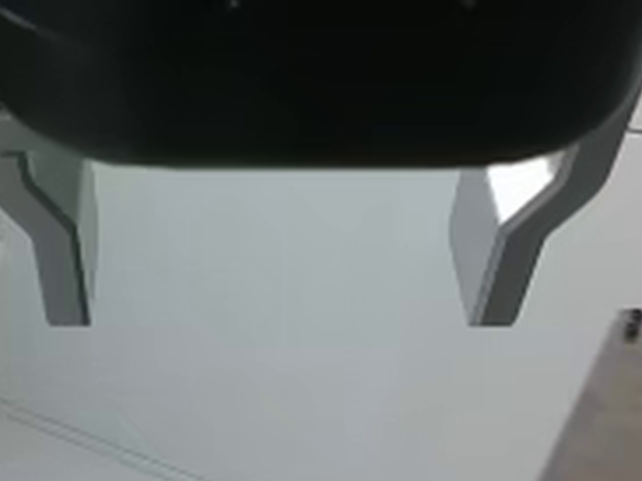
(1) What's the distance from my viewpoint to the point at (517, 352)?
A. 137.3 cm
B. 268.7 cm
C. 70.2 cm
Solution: A
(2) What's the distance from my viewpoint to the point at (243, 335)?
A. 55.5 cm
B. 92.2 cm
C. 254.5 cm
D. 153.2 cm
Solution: D
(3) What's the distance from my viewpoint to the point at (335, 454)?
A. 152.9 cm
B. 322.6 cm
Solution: A
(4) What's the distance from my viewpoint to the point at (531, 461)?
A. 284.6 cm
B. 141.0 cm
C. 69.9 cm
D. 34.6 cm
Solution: B
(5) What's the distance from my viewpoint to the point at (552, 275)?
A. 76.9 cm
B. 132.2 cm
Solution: B
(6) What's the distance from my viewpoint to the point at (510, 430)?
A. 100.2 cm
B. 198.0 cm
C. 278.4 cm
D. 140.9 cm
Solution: D
